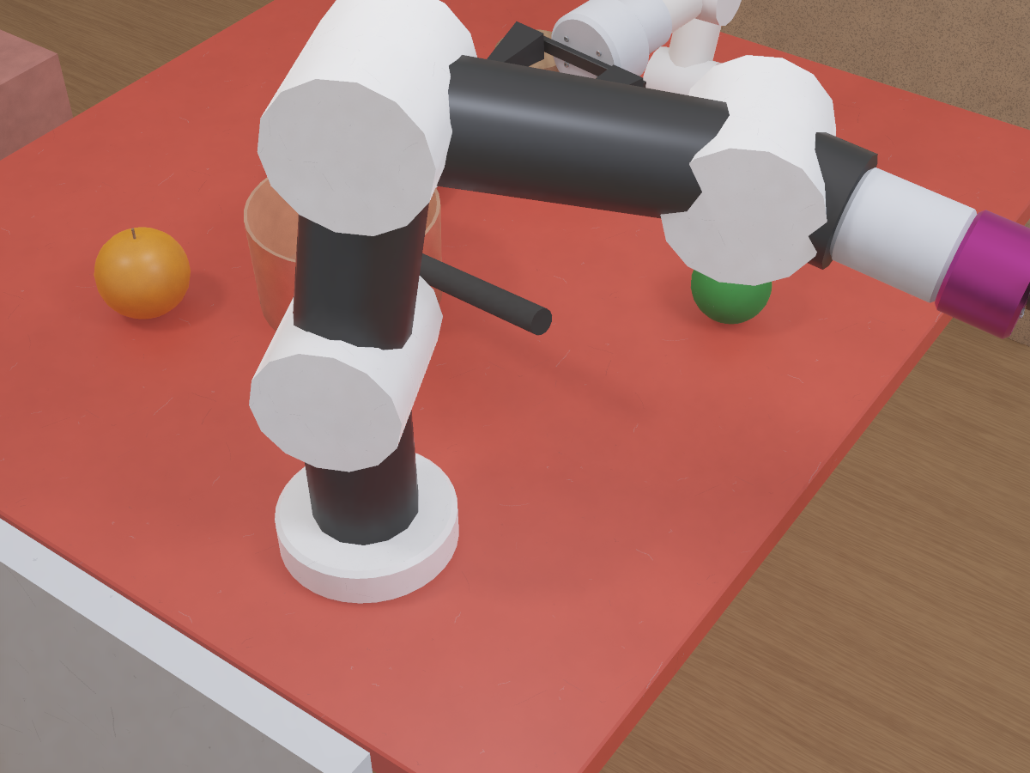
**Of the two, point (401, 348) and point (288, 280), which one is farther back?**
Point (288, 280) is further.

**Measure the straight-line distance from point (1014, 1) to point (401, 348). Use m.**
Roughly 1.46 m.

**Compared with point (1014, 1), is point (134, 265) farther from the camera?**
no

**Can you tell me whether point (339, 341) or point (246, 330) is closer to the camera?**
Looks like point (339, 341).

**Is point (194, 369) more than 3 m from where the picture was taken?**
no

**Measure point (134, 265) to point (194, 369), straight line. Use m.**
Around 0.10 m, point to point.

